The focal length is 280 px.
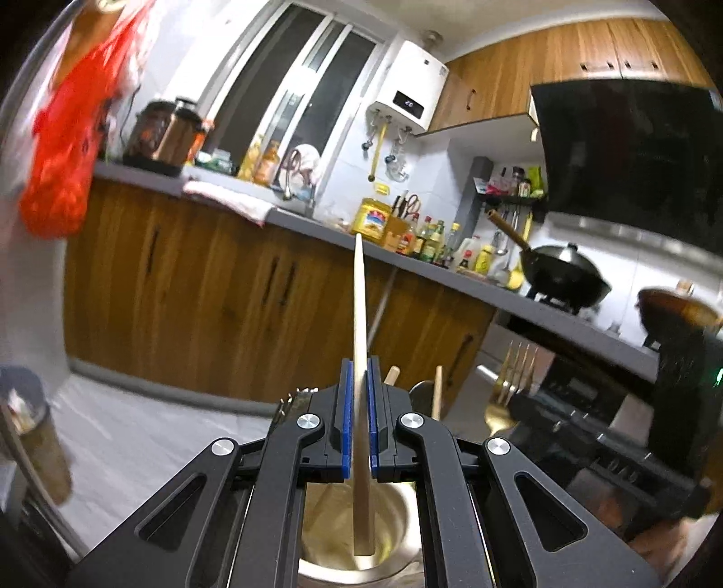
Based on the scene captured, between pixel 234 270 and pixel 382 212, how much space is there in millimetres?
817

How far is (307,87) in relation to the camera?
129.2 cm

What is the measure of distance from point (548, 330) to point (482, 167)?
48.65 inches

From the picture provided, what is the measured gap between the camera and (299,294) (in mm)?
920

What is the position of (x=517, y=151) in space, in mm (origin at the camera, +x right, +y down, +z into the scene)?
(776, -739, 1094)

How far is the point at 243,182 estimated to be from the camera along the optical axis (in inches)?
47.54

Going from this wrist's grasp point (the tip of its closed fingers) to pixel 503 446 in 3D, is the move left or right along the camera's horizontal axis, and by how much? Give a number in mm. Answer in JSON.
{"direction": "right", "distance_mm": 39}

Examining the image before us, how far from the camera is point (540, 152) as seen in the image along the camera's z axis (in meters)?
0.975

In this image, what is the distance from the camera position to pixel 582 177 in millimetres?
768

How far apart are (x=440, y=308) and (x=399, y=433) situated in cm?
75.8

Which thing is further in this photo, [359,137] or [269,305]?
[359,137]

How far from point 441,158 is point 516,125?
507 millimetres

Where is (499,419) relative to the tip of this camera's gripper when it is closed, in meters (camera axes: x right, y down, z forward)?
(0.090, 0.044, 0.026)

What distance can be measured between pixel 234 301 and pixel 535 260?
3.107 feet

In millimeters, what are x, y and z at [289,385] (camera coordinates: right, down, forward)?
(-282, 331, 1013)

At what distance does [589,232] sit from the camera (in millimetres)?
860

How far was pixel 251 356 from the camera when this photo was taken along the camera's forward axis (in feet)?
2.995

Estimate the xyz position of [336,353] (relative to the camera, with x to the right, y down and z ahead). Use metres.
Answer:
(-0.100, 0.206, 1.053)

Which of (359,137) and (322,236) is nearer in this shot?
(322,236)

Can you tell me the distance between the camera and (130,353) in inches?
27.90

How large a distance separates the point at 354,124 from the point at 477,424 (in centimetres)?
151.1

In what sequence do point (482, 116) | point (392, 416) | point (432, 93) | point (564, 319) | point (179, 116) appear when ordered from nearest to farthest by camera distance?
point (392, 416)
point (564, 319)
point (179, 116)
point (482, 116)
point (432, 93)

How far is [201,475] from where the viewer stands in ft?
0.167

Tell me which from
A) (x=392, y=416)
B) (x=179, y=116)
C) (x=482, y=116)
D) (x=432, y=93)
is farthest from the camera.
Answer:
(x=432, y=93)

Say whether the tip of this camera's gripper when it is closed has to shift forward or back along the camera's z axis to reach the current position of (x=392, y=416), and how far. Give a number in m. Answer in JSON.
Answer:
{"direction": "back", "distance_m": 0.047}

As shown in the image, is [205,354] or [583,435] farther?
[205,354]

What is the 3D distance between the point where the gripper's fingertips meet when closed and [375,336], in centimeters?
94.4
